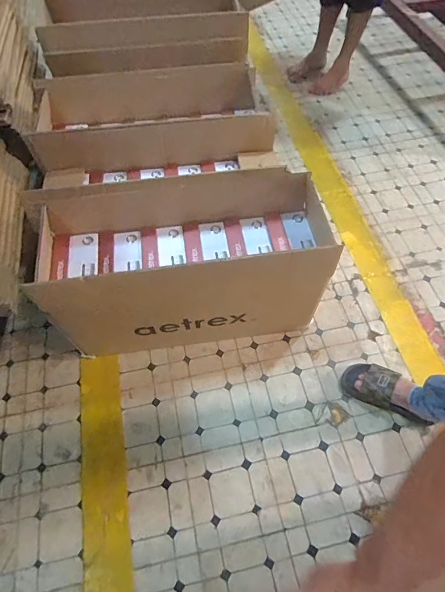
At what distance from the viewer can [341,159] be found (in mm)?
1461

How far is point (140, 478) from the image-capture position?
34.94 inches

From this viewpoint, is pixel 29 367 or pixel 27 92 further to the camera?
pixel 27 92

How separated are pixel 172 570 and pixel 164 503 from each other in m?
0.133

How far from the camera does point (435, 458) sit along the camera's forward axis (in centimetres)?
27.4

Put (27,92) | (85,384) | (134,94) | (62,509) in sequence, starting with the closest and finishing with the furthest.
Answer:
(62,509) → (85,384) → (134,94) → (27,92)

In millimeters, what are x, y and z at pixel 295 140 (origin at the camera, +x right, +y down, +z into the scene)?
(310, -661, 1515)

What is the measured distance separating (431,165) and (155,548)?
5.248 feet

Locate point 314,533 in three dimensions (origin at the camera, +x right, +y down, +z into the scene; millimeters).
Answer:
(213, 550, 828)

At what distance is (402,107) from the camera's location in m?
1.657

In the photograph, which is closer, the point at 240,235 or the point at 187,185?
the point at 187,185

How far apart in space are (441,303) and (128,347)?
960 mm

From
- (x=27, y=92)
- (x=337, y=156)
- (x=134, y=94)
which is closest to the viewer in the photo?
(x=134, y=94)

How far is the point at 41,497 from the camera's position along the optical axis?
865 millimetres

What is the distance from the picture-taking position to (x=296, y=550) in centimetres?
81.1

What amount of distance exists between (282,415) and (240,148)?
29.84 inches

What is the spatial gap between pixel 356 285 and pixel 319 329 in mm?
208

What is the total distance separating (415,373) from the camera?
3.262ft

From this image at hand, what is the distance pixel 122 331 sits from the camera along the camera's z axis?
924 mm

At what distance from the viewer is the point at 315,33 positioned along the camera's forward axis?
199.1 centimetres

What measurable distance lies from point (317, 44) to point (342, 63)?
18.9 centimetres

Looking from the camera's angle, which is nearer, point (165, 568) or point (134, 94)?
point (165, 568)

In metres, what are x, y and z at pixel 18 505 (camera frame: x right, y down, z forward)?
(-0.487, 0.501, 0.855)
